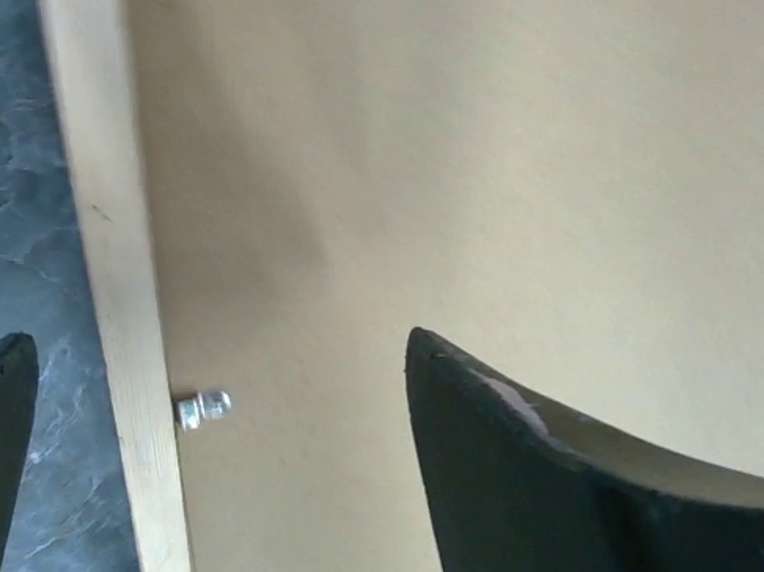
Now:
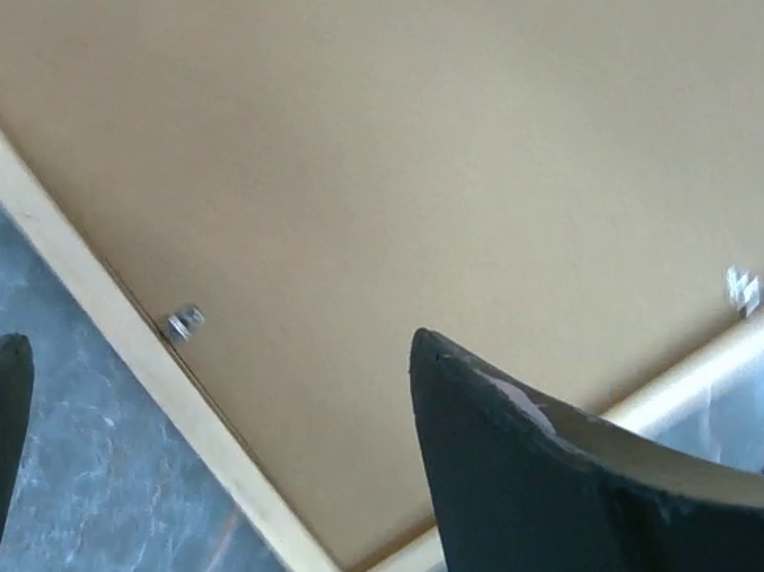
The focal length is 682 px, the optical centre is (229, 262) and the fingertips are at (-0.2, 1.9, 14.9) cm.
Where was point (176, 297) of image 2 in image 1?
[213, 377]
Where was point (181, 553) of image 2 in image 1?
out of view
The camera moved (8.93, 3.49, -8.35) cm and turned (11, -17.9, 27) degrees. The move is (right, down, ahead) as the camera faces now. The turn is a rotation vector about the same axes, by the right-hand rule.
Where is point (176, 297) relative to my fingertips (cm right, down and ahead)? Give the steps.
Match in image 1: (213, 377)
Lens distortion: small
With the camera's turn undone = (213, 377) rotated by (-11, 17.9, -27) degrees = (524, 465)
Shift in x = 524 - 176 = 348 px
Pixels from centre = 524 - 229 = 295 px
Depth = (focal length * move right - pixels from centre * move ahead) / shift = (682 * 8.93 - 295 * (-8.35)) / 348 = (6090.26 - (-2463.25)) / 348 = 8553.51 / 348 = 24.6 cm
Right of the camera = (x - centre x) * depth / focal length = (176 - 229) * 24.6 / 682 = -1.9 cm
Down from the camera = (y - centre y) * depth / focal length = (297 - 262) * 24.6 / 682 = 1.3 cm
Offset = (right, down, depth) - fingertips = (-1.9, 1.3, 24.6) - (-0.2, 1.9, 14.9) = (-1.7, -0.6, 9.7) cm
Between the fingers? no
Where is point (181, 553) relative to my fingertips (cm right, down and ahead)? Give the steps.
Match in image 1: out of view, so can't triangulate
Estimated depth ~ 27.9 cm
Right of the camera = (x - centre x) * depth / focal length = (181 - 229) * 27.9 / 682 = -2.0 cm
Down from the camera = (y - centre y) * depth / focal length = (553 - 262) * 27.9 / 682 = 11.9 cm
Offset = (right, down, depth) - fingertips = (-2.0, 11.9, 27.9) - (-0.2, 1.9, 14.9) = (-1.8, 10.0, 13.0) cm
Between the fingers? no
